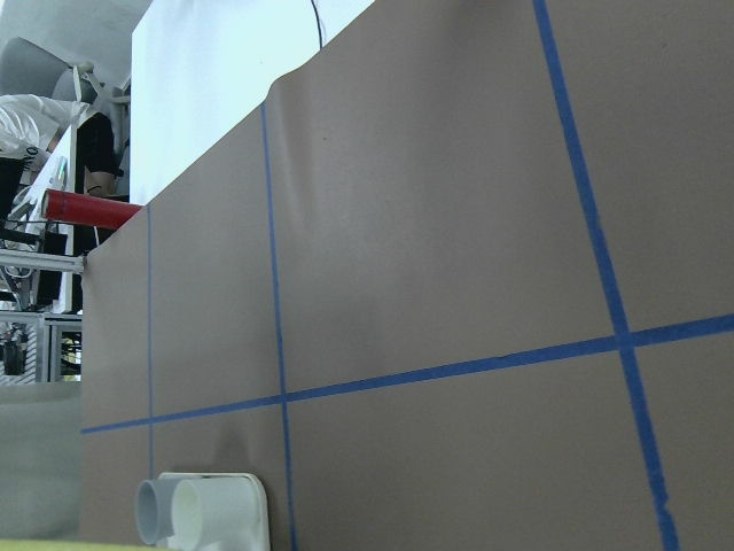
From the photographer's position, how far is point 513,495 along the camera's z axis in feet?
1.312

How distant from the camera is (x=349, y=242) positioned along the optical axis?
0.568 meters

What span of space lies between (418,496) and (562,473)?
0.467 ft

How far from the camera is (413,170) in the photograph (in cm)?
50.8

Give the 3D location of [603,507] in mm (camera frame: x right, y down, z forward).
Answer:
(156, 155, 351)

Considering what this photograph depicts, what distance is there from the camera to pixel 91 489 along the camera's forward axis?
109.2cm

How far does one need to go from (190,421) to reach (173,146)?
667mm

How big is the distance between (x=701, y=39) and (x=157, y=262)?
858 millimetres

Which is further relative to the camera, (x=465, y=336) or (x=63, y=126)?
(x=63, y=126)

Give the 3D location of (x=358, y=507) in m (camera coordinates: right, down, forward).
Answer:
(-0.010, 0.229, 0.519)

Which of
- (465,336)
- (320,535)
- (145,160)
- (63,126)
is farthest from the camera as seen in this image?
(63,126)

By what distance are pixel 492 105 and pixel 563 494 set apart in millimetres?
308

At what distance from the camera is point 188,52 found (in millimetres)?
1194

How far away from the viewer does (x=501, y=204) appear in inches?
17.01

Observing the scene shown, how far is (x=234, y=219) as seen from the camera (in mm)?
757

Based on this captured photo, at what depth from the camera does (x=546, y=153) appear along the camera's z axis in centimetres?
40.7

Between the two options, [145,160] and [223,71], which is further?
[145,160]

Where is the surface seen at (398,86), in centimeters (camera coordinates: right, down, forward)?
(3.0, -18.9, 53.5)

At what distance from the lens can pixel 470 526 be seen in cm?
42.4

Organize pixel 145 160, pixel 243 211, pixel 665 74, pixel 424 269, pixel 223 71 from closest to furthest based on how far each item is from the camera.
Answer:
pixel 665 74
pixel 424 269
pixel 243 211
pixel 223 71
pixel 145 160

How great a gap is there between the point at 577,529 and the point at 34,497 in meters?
1.703

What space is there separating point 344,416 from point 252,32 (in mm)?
766

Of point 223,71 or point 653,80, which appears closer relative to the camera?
point 653,80
